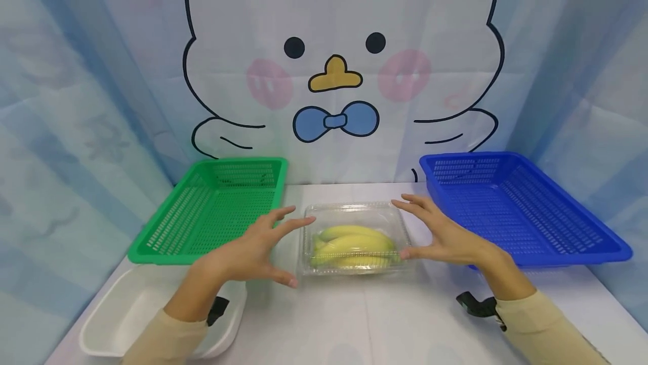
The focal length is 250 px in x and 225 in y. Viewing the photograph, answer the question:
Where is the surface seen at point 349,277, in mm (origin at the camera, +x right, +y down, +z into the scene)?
(56, 211, 504)

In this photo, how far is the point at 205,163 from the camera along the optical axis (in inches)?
26.57

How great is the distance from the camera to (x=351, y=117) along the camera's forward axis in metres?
0.625

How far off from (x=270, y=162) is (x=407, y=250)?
0.431 m

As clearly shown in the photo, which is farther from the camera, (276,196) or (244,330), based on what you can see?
(276,196)

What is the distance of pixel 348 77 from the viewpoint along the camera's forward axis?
1.846 feet

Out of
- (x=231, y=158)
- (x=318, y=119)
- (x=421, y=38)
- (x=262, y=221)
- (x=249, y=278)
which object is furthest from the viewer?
(x=231, y=158)

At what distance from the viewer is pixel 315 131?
2.040 ft

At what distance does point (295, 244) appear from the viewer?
1.872 ft

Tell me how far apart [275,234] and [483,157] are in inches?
23.44

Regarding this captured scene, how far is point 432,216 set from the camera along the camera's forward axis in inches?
16.66

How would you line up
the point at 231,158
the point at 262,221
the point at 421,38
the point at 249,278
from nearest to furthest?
the point at 249,278 < the point at 262,221 < the point at 421,38 < the point at 231,158

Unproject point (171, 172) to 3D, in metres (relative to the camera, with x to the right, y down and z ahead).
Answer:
(-0.440, -0.039, 0.717)

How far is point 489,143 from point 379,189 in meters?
0.312

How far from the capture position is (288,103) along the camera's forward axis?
0.568 m

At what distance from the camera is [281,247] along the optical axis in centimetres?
57.8

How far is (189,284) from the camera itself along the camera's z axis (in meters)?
0.327

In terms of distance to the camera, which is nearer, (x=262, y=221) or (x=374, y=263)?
(x=262, y=221)

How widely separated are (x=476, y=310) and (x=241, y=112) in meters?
0.649

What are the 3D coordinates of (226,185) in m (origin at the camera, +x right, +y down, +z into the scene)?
(-0.287, 0.003, 0.733)

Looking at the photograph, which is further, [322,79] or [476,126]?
[476,126]

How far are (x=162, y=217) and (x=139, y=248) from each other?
0.086 m

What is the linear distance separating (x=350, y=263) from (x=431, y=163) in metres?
0.375
